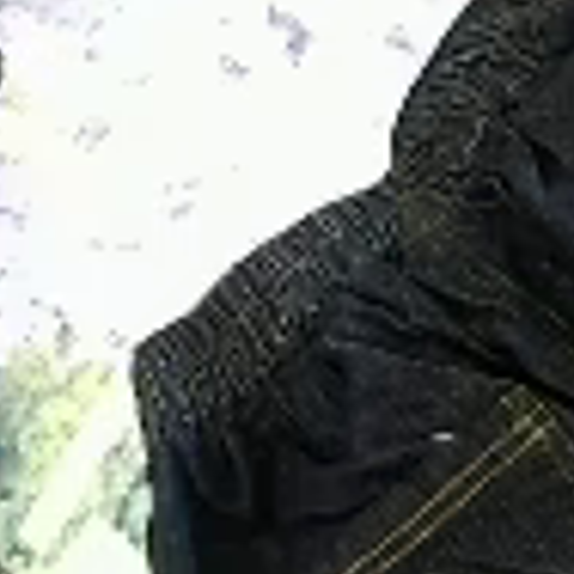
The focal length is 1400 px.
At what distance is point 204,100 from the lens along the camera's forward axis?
0.62 m

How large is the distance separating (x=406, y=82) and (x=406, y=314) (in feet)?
0.35

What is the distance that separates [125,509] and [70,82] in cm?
22.8

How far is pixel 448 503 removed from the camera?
457 millimetres

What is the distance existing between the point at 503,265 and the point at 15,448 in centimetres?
24.8

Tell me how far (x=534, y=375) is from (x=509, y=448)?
25mm

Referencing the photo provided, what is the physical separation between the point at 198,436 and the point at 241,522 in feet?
0.11

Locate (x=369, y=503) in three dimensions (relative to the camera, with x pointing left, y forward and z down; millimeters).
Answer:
(-28, 482, 74)

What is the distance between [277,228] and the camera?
1.871ft

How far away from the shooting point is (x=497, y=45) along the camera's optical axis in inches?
20.92

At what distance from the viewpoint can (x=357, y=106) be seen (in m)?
0.57

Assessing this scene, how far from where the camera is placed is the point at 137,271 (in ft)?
2.00

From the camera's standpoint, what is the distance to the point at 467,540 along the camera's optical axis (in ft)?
1.47

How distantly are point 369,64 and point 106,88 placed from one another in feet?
0.48

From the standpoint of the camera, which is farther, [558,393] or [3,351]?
[3,351]

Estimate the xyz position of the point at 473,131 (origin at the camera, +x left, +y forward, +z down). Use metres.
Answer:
(-0.066, 0.522, -0.055)

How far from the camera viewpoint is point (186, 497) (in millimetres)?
499

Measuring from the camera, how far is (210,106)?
2.034ft

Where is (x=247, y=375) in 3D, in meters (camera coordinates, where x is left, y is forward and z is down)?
(0.015, 0.520, 0.033)
